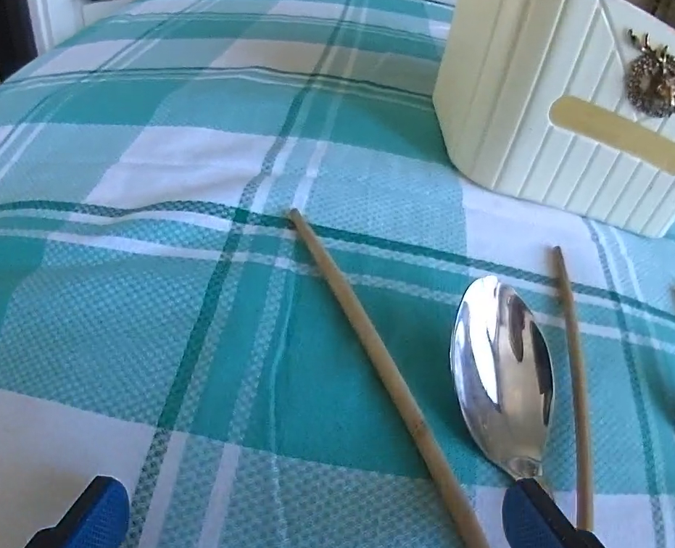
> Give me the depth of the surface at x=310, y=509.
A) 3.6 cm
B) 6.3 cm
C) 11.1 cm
C
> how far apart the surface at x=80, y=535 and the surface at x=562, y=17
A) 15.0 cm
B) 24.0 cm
B
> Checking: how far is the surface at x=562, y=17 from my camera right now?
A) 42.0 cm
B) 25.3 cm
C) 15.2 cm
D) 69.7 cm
C
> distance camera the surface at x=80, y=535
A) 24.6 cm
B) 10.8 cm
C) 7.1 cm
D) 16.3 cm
C
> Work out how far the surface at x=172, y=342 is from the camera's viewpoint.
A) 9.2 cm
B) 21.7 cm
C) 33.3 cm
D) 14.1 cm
D
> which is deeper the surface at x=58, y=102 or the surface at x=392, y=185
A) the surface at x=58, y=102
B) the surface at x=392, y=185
A
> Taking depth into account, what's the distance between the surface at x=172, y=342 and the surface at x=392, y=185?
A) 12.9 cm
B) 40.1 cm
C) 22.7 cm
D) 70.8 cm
A
